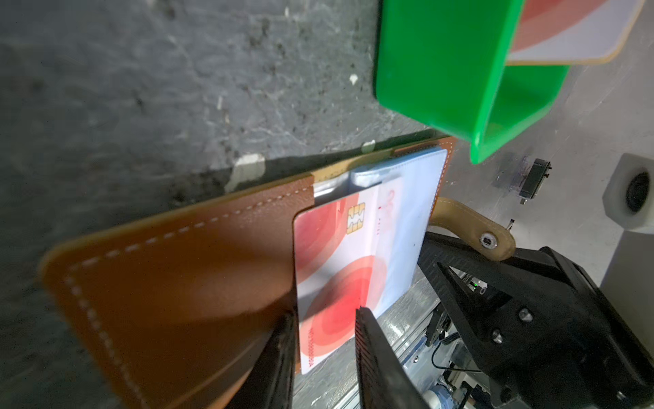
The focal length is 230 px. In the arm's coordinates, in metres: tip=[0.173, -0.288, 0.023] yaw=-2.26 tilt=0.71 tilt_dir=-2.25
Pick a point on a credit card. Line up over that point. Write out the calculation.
Credit card: at (333, 269)
Spot straight below the gripper: (316, 316)
Offset right in the image ≈ 0.008 m
Offset up in the image ≈ 0.021 m
Image right, in the arm's axes = (cos(yaw), sin(yaw)) = (cos(-2.26), sin(-2.26)) = (-0.636, -0.772)
Image up, in the arm's axes = (-sin(yaw), cos(yaw)) = (0.772, -0.636)
Move = offset right × image right + offset up × image up = 0.008 × (-0.636, -0.772) + 0.021 × (0.772, -0.636) = (0.011, -0.020) m
Goal = tip + move = (0.173, -0.288) + (0.011, -0.020) = (0.184, -0.308) m
Length of the move = √(0.011² + (-0.020)²) = 0.023 m
Already lined up (within 0.02 m)? 0.023 ≥ 0.02, so no
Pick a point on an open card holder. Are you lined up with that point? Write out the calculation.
Open card holder: at (176, 301)
Spot straight below the gripper: (316, 316)
Offset right in the image ≈ -0.042 m
Offset up in the image ≈ 0.038 m
Image right, in the arm's axes = (cos(yaw), sin(yaw)) = (cos(-2.26), sin(-2.26)) = (-0.636, -0.772)
Image up, in the arm's axes = (-sin(yaw), cos(yaw)) = (0.772, -0.636)
Move = offset right × image right + offset up × image up = -0.042 × (-0.636, -0.772) + 0.038 × (0.772, -0.636) = (0.056, 0.008) m
Goal = tip + move = (0.173, -0.288) + (0.056, 0.008) = (0.229, -0.280) m
Length of the move = √(0.056² + 0.008²) = 0.057 m
Lined up (within 0.02 m)? 0.057 ≥ 0.02, so no
